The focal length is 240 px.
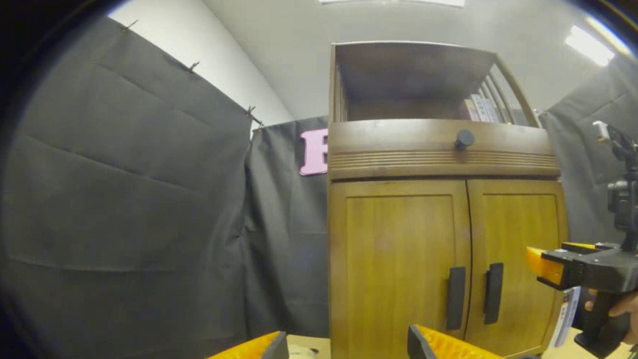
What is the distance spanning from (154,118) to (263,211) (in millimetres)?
850

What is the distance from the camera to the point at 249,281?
1122mm

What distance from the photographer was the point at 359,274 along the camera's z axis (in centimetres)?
38.1

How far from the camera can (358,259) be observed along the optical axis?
39.0 cm

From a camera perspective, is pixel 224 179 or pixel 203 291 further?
pixel 224 179

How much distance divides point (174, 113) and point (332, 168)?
0.97 metres

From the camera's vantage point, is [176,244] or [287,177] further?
[287,177]

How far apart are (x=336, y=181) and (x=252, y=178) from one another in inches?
42.30

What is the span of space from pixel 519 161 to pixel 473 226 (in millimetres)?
195

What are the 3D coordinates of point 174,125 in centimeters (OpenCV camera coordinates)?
(-70.1, -32.7, 95.7)

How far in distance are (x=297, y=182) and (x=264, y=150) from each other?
0.37 m

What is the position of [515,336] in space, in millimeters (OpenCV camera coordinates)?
(391, 333, 227)

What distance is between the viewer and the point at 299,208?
4.402 feet

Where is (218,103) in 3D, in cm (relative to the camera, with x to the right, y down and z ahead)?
(-64.8, -57.6, 134.1)

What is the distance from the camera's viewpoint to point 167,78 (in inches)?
36.03

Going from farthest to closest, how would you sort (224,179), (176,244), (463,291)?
(224,179)
(176,244)
(463,291)

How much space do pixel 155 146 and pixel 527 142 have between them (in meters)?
1.25

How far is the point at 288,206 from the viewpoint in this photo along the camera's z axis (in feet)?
4.42

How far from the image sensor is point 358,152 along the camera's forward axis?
458 mm

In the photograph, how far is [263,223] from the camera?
1292 millimetres

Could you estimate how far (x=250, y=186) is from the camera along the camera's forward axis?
1405mm

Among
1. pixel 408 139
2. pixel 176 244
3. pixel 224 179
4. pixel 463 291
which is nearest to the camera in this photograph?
pixel 463 291

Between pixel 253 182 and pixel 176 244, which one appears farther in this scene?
pixel 253 182
